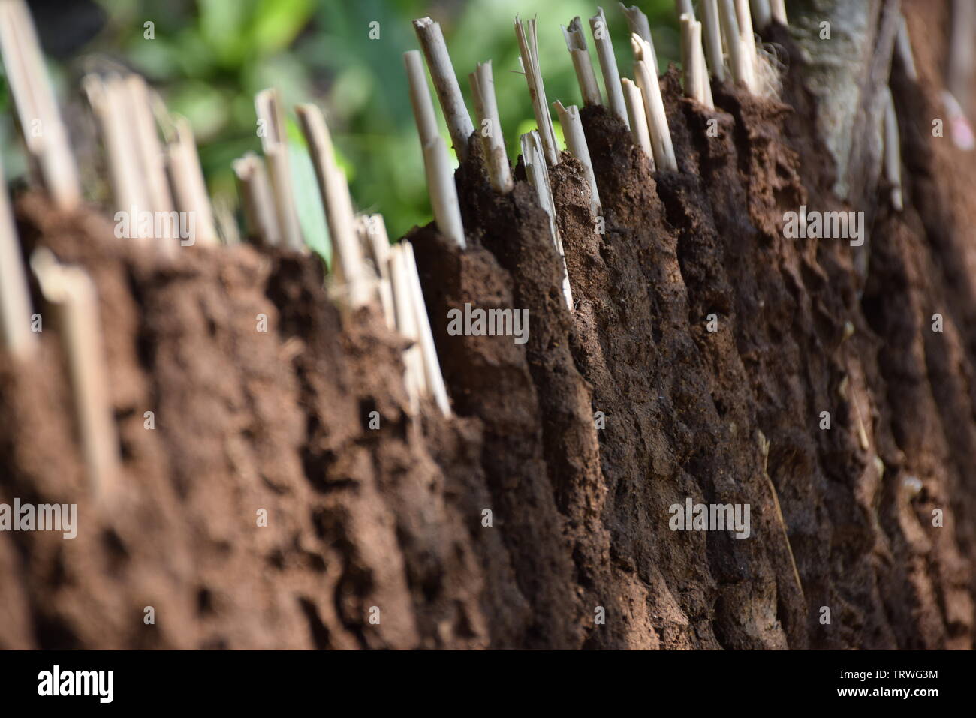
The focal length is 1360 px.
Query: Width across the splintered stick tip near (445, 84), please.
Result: 0.7 centimeters
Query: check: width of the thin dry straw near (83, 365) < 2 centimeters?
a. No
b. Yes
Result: b
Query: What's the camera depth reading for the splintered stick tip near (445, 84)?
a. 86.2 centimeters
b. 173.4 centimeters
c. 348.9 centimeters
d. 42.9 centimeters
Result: d
